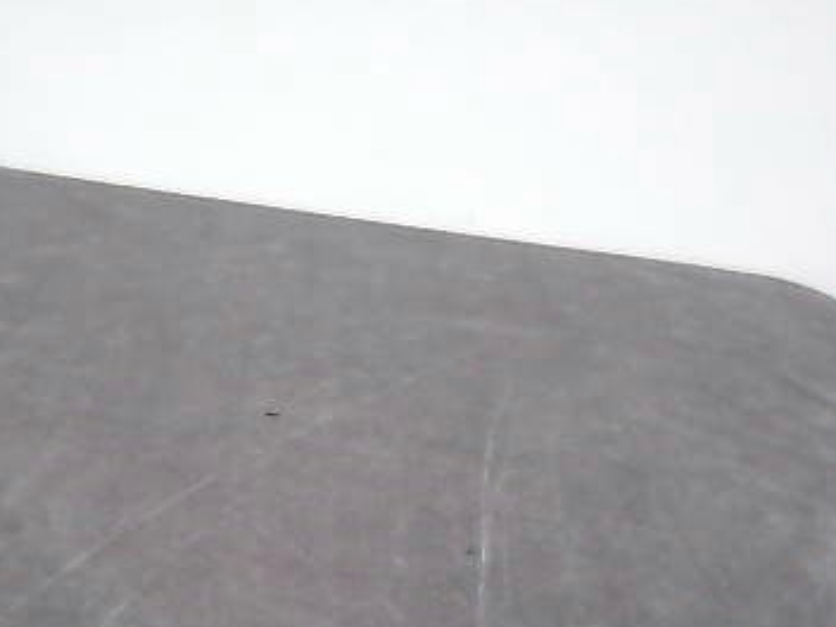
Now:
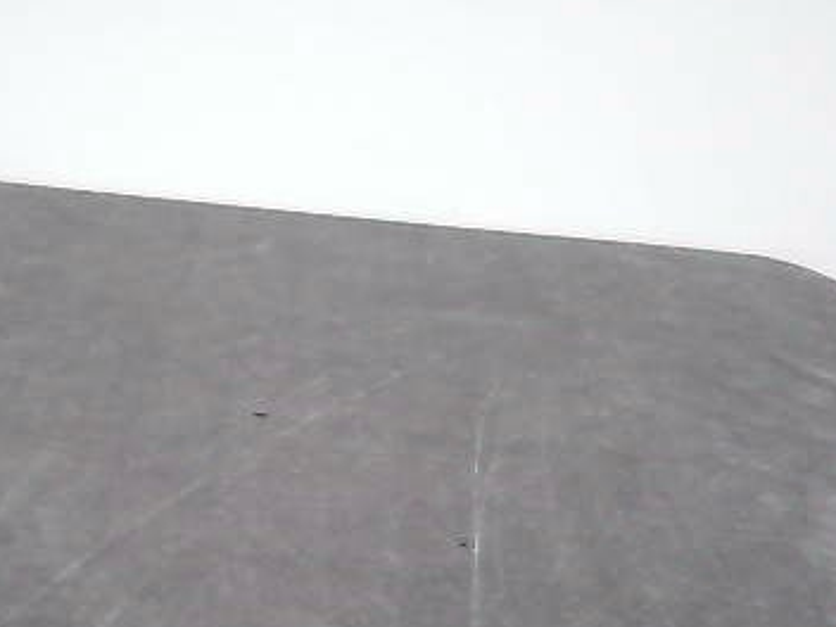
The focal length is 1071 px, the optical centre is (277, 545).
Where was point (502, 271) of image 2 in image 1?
[515, 280]
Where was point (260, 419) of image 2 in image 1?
[272, 418]
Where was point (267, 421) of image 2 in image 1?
[279, 421]
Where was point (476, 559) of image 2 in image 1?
[482, 566]
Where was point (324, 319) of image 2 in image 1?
[337, 321]
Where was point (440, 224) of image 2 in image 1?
[455, 230]
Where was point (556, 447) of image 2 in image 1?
[566, 458]
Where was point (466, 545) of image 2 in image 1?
[473, 552]
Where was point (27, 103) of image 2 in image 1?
[47, 92]
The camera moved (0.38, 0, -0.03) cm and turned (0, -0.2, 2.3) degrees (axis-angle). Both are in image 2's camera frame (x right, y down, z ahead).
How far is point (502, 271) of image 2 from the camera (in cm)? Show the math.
Same point in image 1: (515, 280)
Lens distortion: small
Without the rotation = (515, 280) rotated by (0, 0.2, -2.3) degrees = (508, 270)
Shift in x = 508 − 502 = 6 px, too small to triangulate
Depth by eye ≈ 63.9 cm
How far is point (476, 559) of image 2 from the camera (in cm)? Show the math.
Same point in image 1: (482, 566)
Lens distortion: small
Without the rotation = (482, 566) rotated by (0, 0.2, -2.3) degrees = (487, 558)
Shift in x = 487 − 476 = 11 px
Pixels from centre = 487 − 277 = 210 px
Depth = (focal length × move right − pixels from centre × move ahead) ÷ shift = (1071 × 0.38 − 210 × (-0.03)) ÷ 11 = (406.98 − (-6.3)) ÷ 11 = 413.28 ÷ 11 = 37.6 cm
